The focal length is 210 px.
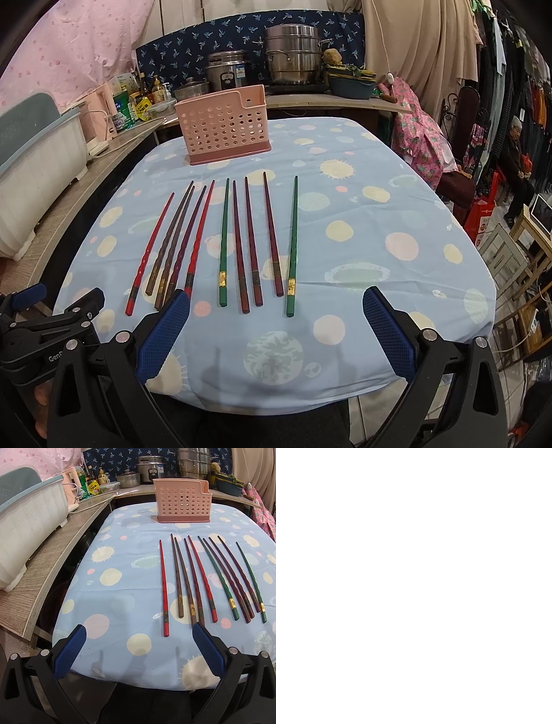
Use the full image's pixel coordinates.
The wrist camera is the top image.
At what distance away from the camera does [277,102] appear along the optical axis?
2.376 ft

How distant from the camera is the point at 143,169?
467mm

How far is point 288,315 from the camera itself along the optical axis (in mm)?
190

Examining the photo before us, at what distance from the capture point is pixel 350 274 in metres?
0.217

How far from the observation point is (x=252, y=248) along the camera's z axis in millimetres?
250

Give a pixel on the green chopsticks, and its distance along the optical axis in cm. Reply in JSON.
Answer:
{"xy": [292, 241], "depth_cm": 25.5}

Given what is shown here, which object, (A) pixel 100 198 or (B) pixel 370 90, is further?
(B) pixel 370 90

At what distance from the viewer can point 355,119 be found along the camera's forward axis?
852mm

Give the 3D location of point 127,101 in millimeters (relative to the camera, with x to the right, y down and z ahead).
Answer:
(-691, -599, 663)

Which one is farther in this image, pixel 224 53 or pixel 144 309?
pixel 224 53

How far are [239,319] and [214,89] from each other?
1099 millimetres

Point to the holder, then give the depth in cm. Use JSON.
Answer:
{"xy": [224, 127], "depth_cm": 39.1}

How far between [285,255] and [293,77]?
932 millimetres

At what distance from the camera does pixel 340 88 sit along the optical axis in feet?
2.523

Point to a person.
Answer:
[517,166]

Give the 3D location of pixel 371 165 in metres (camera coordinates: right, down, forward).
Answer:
(0.186, -0.130, 0.376)

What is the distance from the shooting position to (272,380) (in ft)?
0.487

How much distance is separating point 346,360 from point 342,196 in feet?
0.756

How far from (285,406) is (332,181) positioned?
0.321 metres

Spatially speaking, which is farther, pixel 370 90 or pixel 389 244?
pixel 370 90
